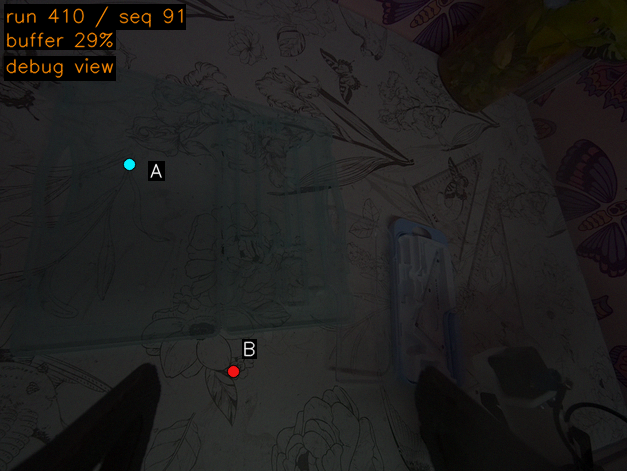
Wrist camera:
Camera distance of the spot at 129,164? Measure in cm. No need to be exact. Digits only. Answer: 25
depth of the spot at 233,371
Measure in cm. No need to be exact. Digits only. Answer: 24
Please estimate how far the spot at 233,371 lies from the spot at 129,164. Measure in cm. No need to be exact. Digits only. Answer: 22
